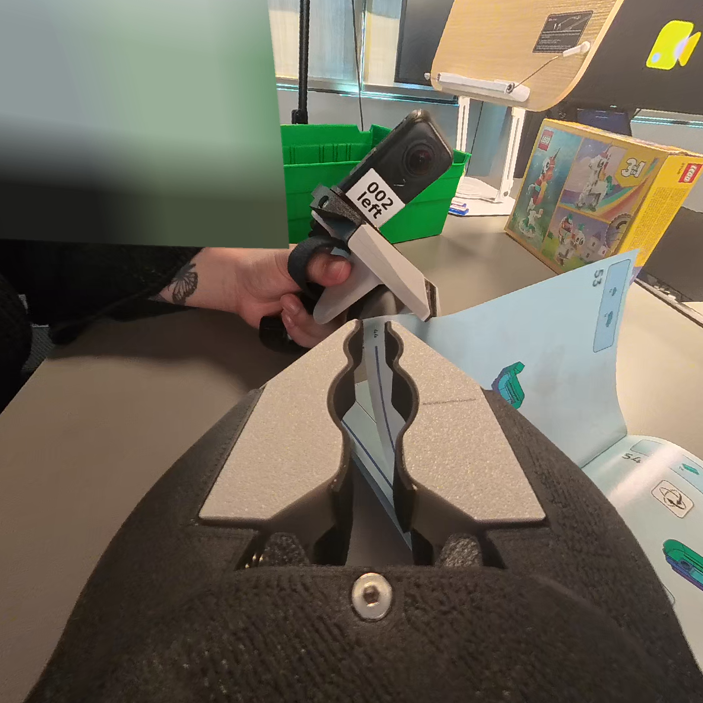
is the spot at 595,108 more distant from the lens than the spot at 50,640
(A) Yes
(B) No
(A) Yes
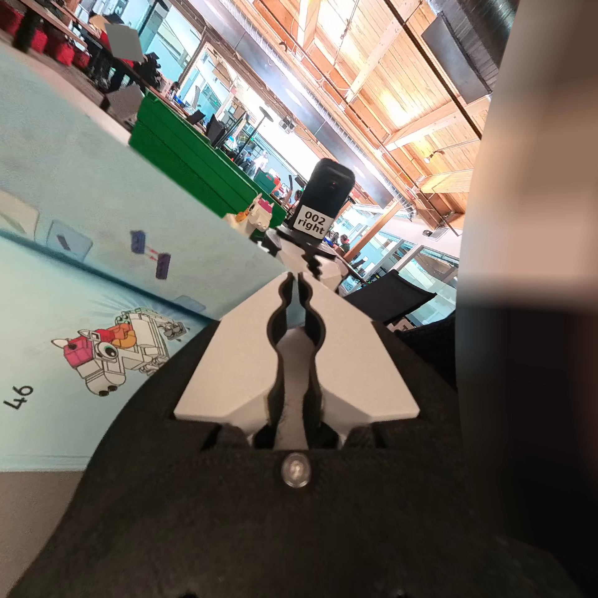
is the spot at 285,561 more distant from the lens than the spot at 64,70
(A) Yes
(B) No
(B) No
